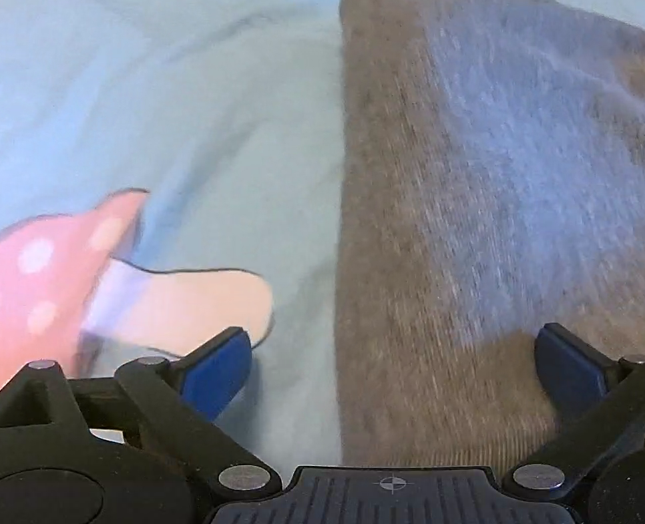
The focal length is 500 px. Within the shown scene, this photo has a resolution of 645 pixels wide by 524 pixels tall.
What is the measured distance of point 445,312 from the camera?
0.474 ft

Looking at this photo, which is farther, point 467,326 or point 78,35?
point 78,35

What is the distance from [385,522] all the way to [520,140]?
0.519ft

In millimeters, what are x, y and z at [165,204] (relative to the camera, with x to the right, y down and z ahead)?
(-70, -24, 216)

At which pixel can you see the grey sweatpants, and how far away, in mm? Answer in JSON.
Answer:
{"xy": [523, 172], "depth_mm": 170}

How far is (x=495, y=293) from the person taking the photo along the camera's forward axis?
14.8 centimetres

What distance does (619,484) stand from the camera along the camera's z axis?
54mm

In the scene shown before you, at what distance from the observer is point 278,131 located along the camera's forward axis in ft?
0.79

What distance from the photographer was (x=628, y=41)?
0.22 meters

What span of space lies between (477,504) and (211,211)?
0.18 meters

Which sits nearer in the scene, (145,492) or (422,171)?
(145,492)

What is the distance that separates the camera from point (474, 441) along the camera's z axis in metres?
0.12

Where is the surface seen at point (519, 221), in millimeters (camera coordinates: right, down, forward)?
(66, -13, 161)

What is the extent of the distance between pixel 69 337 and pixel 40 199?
75mm

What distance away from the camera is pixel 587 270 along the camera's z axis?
160 millimetres

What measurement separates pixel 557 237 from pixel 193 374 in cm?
12.9

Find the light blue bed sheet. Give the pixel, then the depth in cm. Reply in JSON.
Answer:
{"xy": [123, 72], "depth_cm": 25.9}

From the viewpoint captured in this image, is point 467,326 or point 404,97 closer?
point 467,326

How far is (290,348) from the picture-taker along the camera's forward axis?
0.19 metres
